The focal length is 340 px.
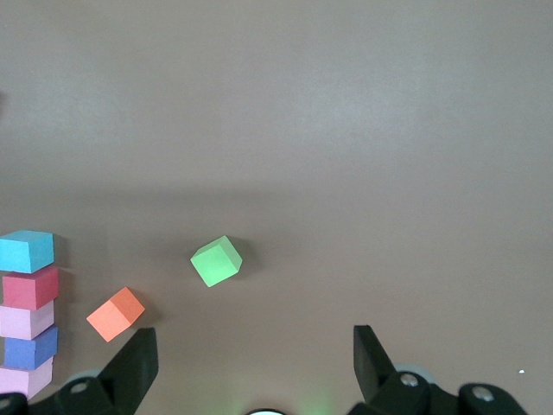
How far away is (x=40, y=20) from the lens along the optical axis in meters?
0.560

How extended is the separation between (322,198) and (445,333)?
0.358 m

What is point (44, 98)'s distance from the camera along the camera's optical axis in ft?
1.920

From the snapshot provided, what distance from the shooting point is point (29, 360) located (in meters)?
0.623

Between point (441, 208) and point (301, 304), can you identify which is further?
point (301, 304)

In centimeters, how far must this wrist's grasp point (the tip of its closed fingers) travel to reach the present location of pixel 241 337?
53.8

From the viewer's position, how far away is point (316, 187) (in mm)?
595

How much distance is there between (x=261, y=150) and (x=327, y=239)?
19.9 centimetres

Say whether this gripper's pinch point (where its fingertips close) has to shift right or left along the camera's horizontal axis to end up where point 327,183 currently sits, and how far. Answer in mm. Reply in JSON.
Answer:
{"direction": "right", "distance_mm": 96}

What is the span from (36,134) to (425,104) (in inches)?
27.04

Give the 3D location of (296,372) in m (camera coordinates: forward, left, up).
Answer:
(0.671, -0.037, -0.329)

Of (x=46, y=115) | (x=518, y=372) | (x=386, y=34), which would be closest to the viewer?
(x=386, y=34)

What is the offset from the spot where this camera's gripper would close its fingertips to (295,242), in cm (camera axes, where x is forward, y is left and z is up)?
(45.3, -4.3, -0.2)

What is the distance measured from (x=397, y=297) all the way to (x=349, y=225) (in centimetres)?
17.1

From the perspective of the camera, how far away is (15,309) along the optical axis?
1.980ft

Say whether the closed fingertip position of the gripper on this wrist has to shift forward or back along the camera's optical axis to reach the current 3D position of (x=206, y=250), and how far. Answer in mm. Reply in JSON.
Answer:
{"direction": "forward", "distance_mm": 402}

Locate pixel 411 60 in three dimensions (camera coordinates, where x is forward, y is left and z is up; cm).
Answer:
(54.6, -21.9, 24.5)

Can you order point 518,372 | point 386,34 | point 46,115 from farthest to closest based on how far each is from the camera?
1. point 518,372
2. point 46,115
3. point 386,34

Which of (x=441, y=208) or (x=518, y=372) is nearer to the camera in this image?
(x=441, y=208)

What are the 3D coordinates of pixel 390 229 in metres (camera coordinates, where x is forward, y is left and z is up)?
(0.604, -0.203, -0.037)

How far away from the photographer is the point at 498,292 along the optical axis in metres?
0.619

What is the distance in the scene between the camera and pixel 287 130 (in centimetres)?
57.7

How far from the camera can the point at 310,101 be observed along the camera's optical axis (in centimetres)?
56.7

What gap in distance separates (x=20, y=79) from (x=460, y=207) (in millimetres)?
808

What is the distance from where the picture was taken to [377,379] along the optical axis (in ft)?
0.384

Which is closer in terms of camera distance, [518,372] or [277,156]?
[277,156]

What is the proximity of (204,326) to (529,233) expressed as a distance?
629mm
